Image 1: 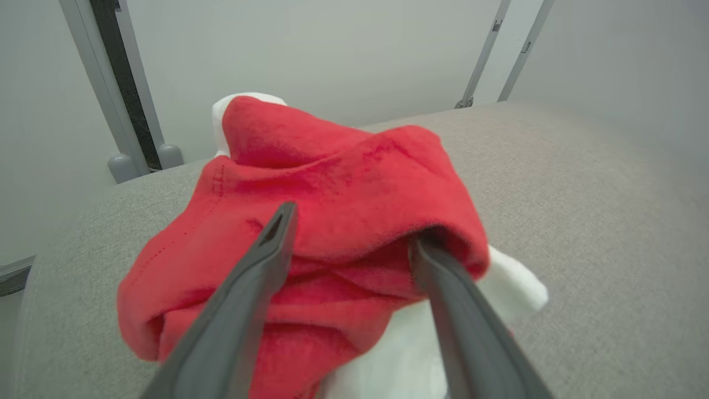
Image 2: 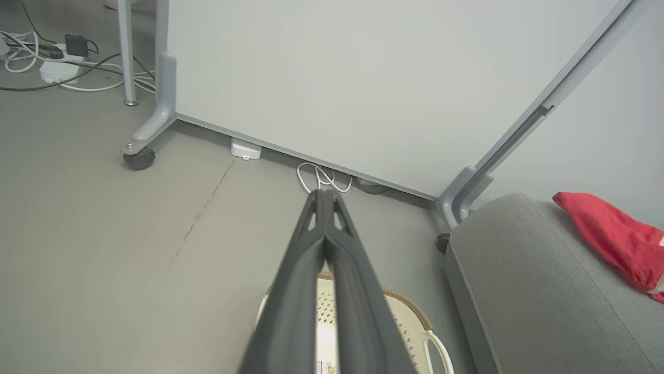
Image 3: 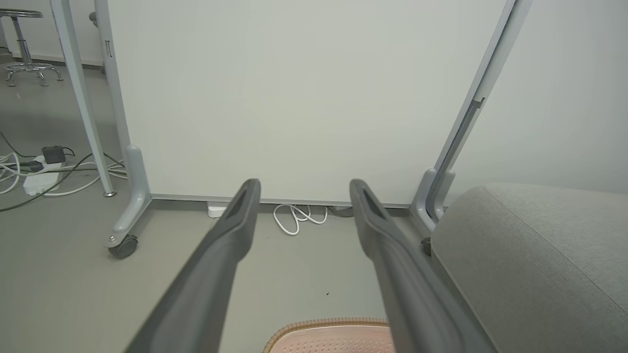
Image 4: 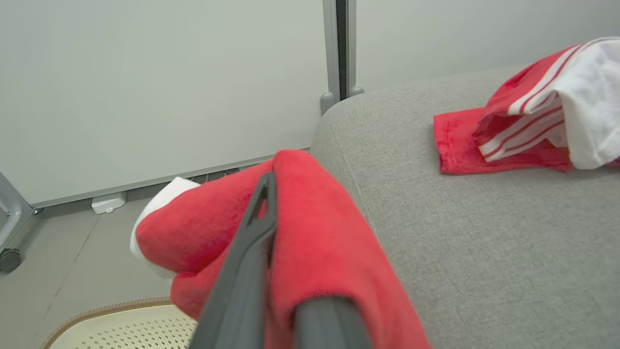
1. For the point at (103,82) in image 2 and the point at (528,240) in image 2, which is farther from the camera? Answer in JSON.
{"value": "point at (103,82) in image 2"}
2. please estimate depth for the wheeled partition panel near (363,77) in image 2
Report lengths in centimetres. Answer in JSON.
{"value_cm": 65.5}
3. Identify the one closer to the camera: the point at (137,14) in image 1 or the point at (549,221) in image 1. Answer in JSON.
{"value": "point at (549,221) in image 1"}
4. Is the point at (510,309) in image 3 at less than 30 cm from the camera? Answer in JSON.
{"value": false}
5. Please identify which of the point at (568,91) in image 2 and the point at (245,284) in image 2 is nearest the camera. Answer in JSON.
{"value": "point at (245,284) in image 2"}
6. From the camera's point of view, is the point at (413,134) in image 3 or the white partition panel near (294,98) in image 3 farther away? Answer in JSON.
{"value": "point at (413,134) in image 3"}
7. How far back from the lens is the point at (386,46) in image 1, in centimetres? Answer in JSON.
{"value_cm": 65.5}
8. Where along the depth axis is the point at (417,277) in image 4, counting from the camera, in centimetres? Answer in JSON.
{"value_cm": 24.3}
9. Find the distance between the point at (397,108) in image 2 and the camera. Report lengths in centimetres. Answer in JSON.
{"value_cm": 70.8}
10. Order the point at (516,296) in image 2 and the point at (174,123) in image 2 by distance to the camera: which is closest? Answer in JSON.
{"value": "point at (516,296) in image 2"}
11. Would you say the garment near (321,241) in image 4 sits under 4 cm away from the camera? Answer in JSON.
{"value": false}
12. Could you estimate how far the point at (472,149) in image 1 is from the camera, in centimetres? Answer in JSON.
{"value_cm": 39.9}
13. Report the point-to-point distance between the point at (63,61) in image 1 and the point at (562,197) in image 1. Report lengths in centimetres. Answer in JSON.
{"value_cm": 67.6}
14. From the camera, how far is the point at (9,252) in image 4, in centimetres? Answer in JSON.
{"value_cm": 68.8}
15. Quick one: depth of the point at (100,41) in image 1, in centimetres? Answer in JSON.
{"value_cm": 36.1}
